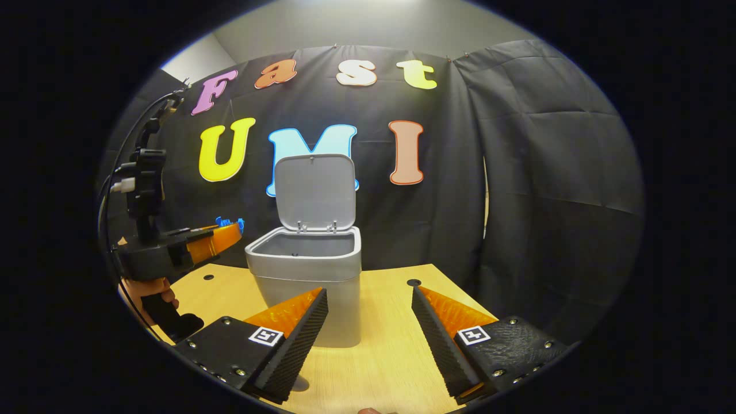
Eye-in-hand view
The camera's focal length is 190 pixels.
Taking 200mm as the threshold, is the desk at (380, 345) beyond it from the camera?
Yes
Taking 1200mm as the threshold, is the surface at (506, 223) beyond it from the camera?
No
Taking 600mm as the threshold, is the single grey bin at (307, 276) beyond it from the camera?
No
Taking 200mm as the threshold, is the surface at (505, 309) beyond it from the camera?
Yes
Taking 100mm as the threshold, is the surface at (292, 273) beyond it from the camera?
Yes
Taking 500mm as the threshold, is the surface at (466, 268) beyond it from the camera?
Yes
